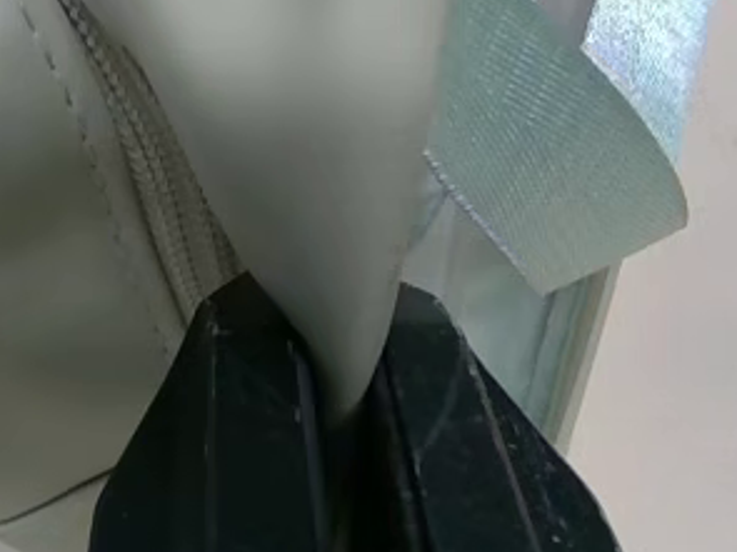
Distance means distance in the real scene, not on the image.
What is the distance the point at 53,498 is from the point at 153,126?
0.226ft

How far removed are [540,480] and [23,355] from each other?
6.1 cm

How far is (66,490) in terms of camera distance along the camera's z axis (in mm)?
131

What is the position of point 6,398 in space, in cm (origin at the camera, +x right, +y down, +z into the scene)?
(-4.1, 1.4, 10.9)

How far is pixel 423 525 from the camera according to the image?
6.4cm

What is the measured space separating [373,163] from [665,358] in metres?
0.17

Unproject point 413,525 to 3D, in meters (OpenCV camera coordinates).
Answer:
(0.003, 0.016, 0.064)

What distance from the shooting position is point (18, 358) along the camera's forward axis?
0.343ft

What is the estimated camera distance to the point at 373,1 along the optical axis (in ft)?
0.23

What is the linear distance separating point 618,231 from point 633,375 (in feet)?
0.32

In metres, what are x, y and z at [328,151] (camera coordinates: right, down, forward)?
(-0.003, -0.009, 0.070)

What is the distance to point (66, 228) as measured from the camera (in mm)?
94

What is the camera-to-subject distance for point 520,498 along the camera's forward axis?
6.7 cm

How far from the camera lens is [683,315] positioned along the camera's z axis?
228 mm

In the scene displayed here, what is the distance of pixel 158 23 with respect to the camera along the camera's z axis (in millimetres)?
73

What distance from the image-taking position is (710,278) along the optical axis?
231mm

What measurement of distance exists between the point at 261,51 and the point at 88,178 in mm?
28
